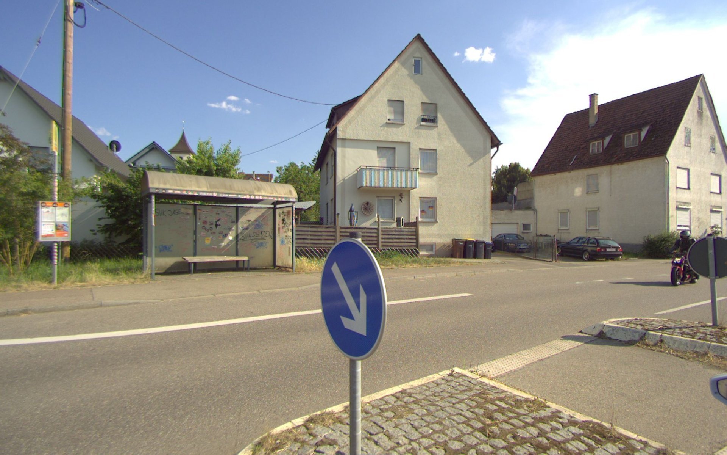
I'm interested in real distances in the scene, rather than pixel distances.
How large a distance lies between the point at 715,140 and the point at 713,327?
34.3 meters

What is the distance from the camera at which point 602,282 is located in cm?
1094

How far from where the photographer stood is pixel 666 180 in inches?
1003

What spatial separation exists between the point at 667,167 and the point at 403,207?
756 inches

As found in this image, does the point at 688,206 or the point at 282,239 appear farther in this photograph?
the point at 688,206

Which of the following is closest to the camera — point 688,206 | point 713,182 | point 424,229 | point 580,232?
point 424,229

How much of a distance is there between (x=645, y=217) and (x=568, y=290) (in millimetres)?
22055

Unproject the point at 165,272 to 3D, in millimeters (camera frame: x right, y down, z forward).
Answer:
(-5629, 1138, 10441)

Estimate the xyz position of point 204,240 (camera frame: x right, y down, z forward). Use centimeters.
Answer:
(-488, 31, 1123)

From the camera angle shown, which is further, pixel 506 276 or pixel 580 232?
pixel 580 232

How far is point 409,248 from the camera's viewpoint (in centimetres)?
1707

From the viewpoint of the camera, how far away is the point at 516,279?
446 inches

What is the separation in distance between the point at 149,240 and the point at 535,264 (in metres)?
14.3

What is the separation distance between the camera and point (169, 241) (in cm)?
1073

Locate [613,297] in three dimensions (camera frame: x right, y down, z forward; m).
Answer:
(5.72, 1.50, 8.64)

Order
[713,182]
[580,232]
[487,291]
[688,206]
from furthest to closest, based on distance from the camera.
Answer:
[713,182] → [688,206] → [580,232] → [487,291]

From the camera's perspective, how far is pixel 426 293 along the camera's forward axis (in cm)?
853

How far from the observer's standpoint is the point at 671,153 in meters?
25.8

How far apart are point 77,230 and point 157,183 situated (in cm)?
786

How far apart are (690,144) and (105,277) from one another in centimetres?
3572

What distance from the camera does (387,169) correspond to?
19864mm

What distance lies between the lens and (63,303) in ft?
21.2

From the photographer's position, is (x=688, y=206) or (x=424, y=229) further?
(x=688, y=206)
